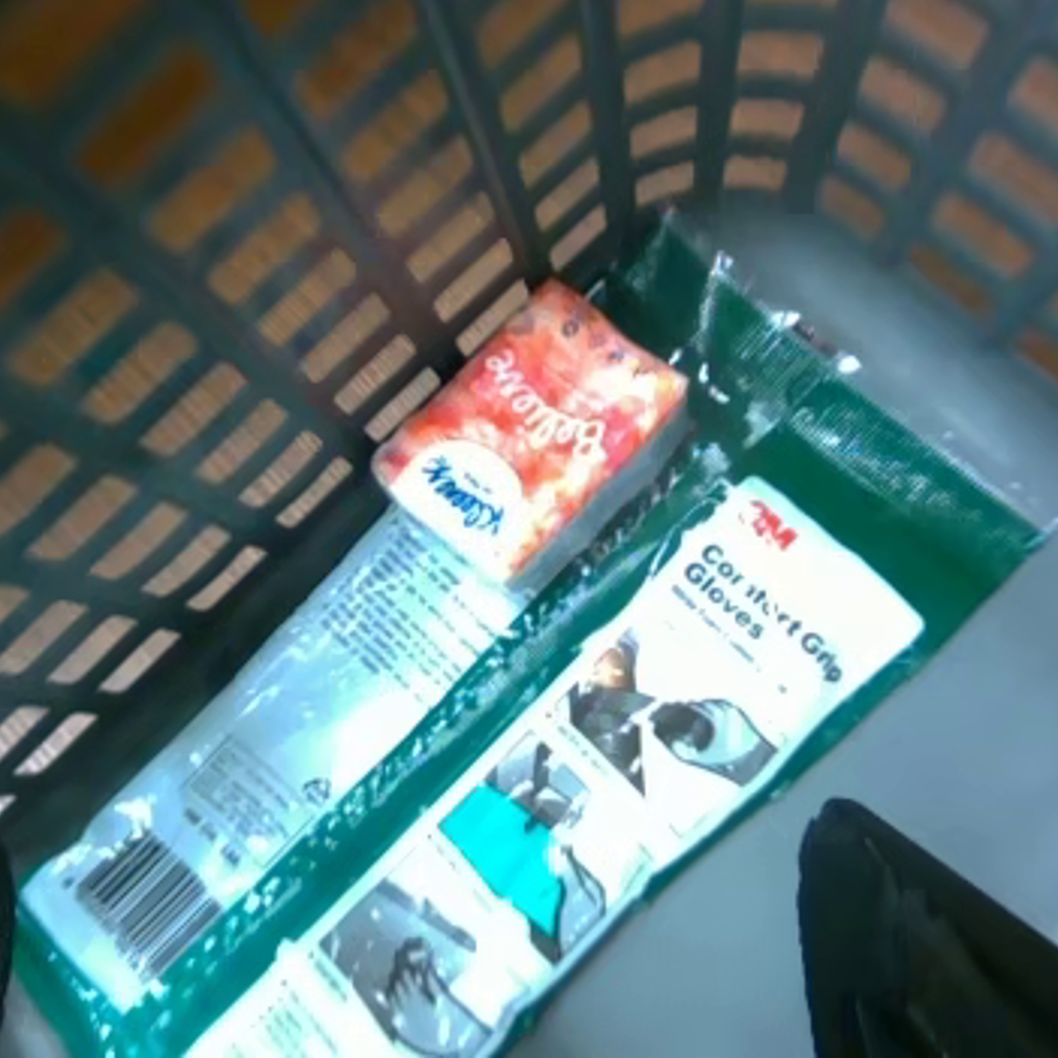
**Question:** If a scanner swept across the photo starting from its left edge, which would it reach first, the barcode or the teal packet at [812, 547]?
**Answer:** the barcode

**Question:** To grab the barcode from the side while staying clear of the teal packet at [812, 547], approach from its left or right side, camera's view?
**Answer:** left

